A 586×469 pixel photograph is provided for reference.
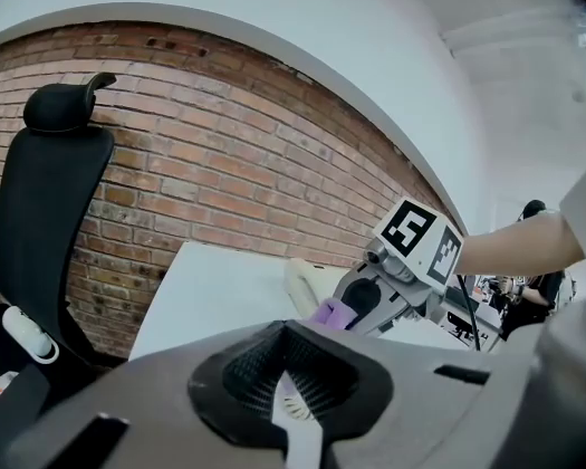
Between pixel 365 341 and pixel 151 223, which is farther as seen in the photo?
pixel 151 223

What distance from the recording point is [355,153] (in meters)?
0.694

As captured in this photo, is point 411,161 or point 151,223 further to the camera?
point 411,161

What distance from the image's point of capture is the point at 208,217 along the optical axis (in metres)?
0.508

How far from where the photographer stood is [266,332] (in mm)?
92

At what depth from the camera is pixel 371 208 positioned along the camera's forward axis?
2.689ft

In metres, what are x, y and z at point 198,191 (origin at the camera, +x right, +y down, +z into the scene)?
(-0.296, -0.137, 0.475)

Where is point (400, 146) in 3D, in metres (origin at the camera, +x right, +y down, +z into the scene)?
(0.547, -0.444, 0.733)

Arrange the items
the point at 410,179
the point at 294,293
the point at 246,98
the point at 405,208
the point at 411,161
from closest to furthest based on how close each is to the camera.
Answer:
the point at 405,208
the point at 294,293
the point at 246,98
the point at 411,161
the point at 410,179

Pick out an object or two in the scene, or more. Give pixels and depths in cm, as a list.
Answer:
- cloth [333,313]: 17.3 cm
- phone [304,281]: 34.4 cm

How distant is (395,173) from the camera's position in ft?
2.775

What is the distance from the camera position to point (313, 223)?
27.12 inches

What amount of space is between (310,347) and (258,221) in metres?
0.538

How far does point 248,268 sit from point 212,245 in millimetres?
169

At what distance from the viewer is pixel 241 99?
17.81 inches

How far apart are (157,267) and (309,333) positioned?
60.3cm

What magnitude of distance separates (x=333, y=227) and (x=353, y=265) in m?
0.273

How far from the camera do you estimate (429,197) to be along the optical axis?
1.088m
